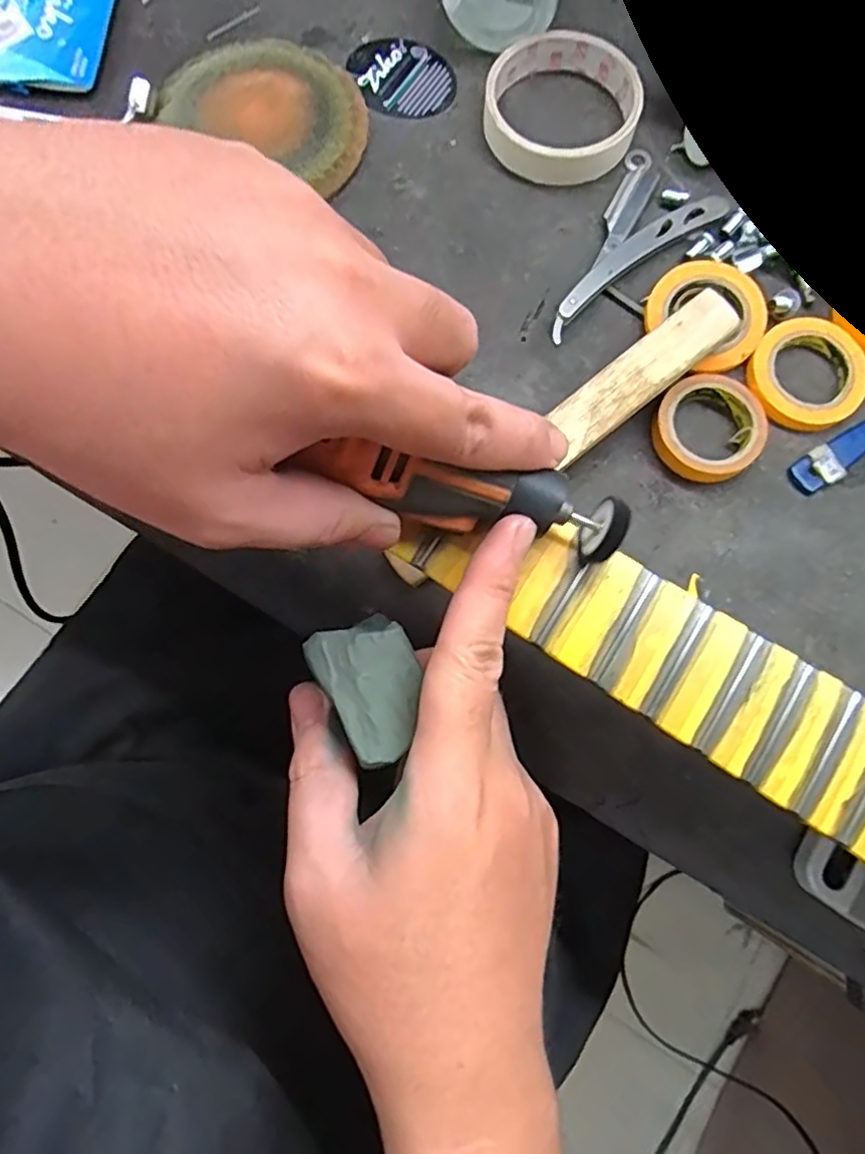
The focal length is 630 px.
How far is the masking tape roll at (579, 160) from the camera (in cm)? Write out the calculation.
Edges: (482, 107), (644, 107)
Real size ≈ 9.0 cm
Size in pixels = 644 - 482 = 162 px
Depth = focal length · real size / size in pixels = 630 · 9.0 / 162 = 35.0 cm
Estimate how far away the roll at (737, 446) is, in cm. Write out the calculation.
Edges: (650, 429), (769, 429)
Real size ≈ 5.9 cm
Size in pixels = 769 - 650 = 119 px
Depth = focal length · real size / size in pixels = 630 · 5.9 / 119 = 31.2 cm
